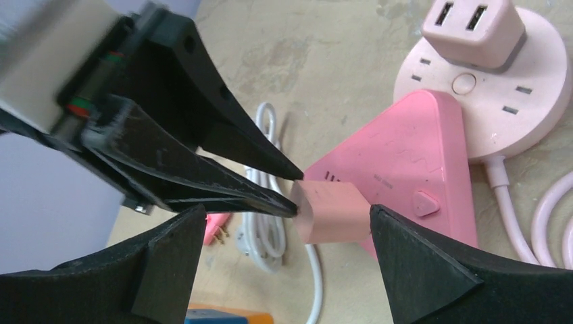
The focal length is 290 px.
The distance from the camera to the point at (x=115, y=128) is 10.6 cm.
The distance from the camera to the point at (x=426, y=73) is 20.8 cm.
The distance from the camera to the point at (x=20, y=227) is 50.0 cm.
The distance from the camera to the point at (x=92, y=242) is 57.7 cm.
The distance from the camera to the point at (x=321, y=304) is 24.2 cm.
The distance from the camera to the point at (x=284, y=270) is 27.9 cm.
